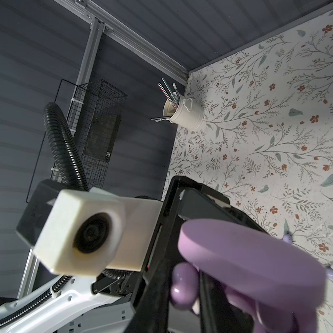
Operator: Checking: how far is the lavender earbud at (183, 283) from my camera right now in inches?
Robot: ~3.0 in
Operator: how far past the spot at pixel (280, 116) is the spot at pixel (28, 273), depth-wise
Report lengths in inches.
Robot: ~7.3 in
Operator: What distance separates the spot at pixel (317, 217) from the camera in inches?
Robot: ~12.7 in
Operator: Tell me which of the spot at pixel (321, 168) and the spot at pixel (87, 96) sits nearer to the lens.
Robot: the spot at pixel (321, 168)
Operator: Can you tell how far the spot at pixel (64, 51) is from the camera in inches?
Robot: ~23.9 in
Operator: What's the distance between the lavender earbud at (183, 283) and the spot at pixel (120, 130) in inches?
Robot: ~27.3 in
